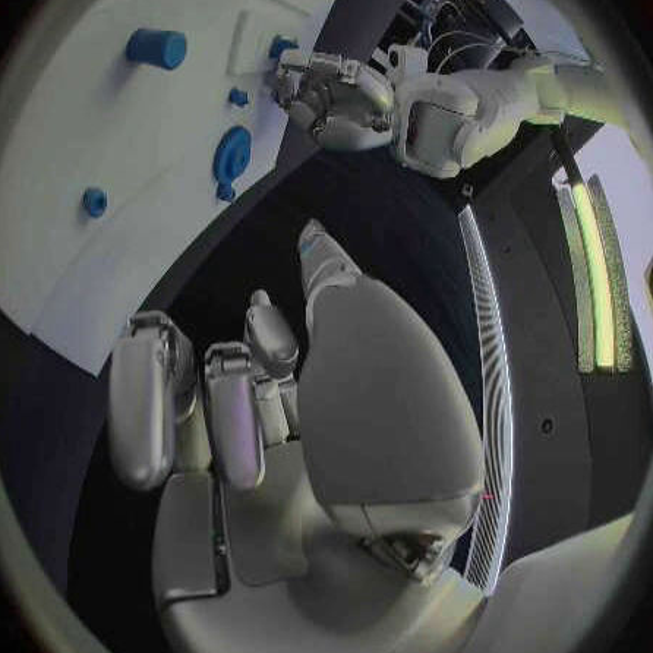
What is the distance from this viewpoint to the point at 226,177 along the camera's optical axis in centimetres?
19.4

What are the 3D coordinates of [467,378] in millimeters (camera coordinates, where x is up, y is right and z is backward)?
(-273, 919, -1079)

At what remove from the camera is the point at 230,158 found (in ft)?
0.589

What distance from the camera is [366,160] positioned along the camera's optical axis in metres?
1.281

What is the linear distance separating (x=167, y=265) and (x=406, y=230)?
1320mm

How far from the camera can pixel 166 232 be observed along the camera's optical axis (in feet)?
0.516

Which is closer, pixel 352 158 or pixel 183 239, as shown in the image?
pixel 183 239

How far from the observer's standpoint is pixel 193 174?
15.3 centimetres

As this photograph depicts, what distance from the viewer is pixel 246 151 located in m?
0.195

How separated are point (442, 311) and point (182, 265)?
1.302 meters

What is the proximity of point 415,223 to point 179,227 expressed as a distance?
1.474 metres

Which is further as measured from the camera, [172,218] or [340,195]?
[340,195]

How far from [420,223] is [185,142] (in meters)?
1.566

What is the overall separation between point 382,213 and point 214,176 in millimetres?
1147

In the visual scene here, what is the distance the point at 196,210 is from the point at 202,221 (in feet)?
0.090

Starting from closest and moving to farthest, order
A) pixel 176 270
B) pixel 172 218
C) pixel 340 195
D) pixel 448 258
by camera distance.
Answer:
pixel 172 218 < pixel 176 270 < pixel 340 195 < pixel 448 258

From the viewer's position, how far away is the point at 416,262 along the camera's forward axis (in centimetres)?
113.3

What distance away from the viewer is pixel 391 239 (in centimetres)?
108.3

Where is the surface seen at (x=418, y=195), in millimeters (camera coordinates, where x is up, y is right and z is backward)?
(921, 814, -1487)

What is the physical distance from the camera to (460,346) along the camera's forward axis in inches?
44.23

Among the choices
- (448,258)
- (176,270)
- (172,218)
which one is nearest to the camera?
(172,218)

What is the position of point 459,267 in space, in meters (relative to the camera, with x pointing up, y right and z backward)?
(0.401, 1.138, -1.442)

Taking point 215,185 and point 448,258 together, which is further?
point 448,258
